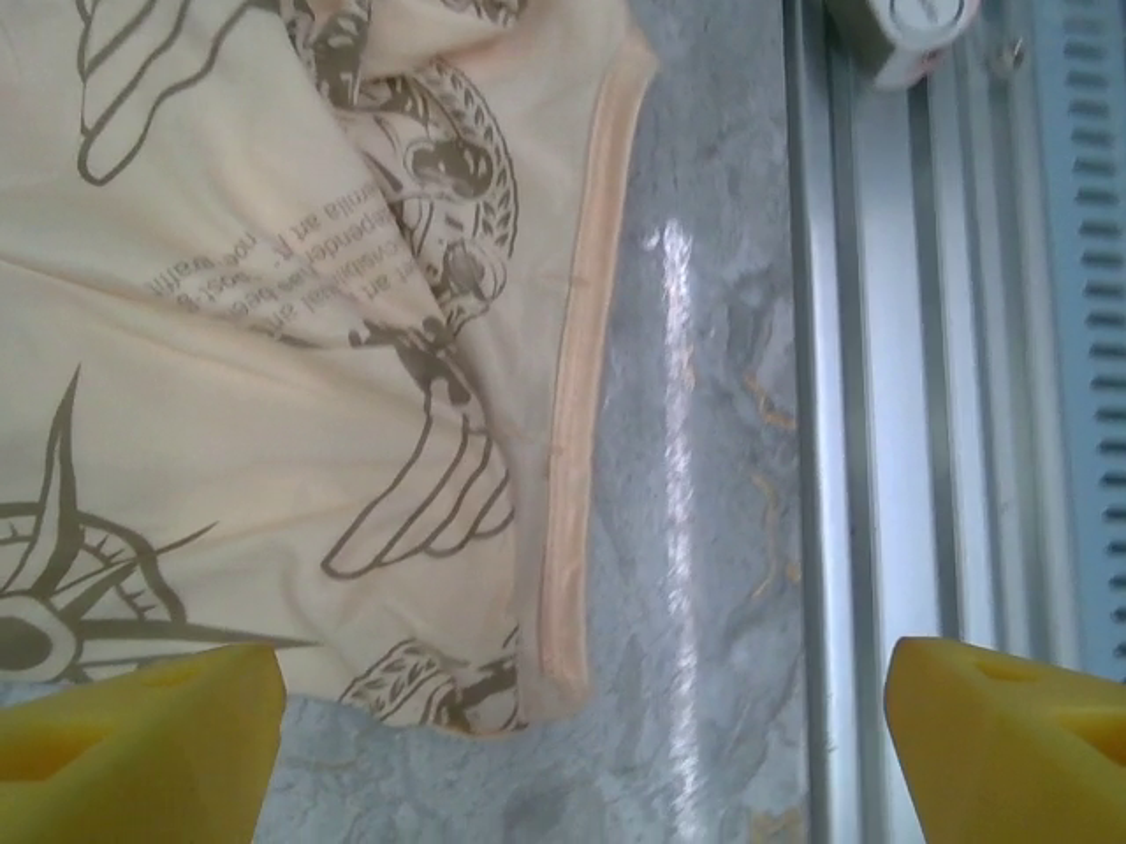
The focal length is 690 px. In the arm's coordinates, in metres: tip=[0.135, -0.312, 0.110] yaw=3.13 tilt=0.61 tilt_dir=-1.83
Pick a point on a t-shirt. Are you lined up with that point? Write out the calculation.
T-shirt: at (213, 440)
Where the gripper would land if it went straight down: (523, 601)
Error right in the image ≈ -0.075 m
Error up in the image ≈ 0.040 m
Image right, in the arm's axes = (cos(yaw), sin(yaw)) = (cos(3.13), sin(3.13)) = (-1.000, 0.012)
Image up, in the arm's axes = (-sin(yaw), cos(yaw)) = (-0.012, -1.000)
Move = error right * image right + error up * image up = -0.075 * (-1.000, 0.012) + 0.040 * (-0.012, -1.000) = (0.075, -0.041) m
Goal = tip + move = (0.135, -0.312) + (0.075, -0.041) = (0.210, -0.353) m
Distance to move = sqrt(0.075^2 + (-0.041)^2) = 0.085 m
Lined up (within 0.02 m)? 0.085 >= 0.02, so no
